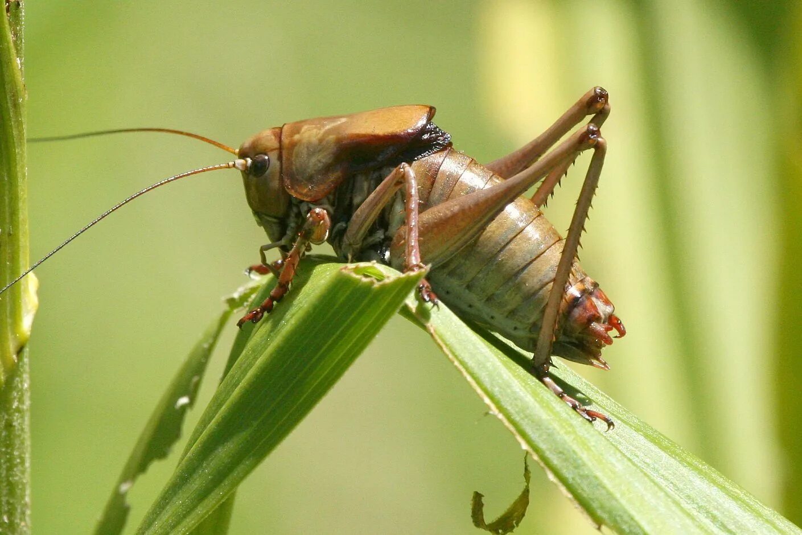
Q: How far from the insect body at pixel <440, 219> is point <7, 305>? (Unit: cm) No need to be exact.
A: 3 centimeters.
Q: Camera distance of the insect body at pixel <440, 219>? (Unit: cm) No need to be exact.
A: 7 centimeters.
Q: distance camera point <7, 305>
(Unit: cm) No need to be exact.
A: 6 centimeters.
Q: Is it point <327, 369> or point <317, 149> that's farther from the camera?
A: Point <317, 149>.
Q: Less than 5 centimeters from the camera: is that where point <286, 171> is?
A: Nope.
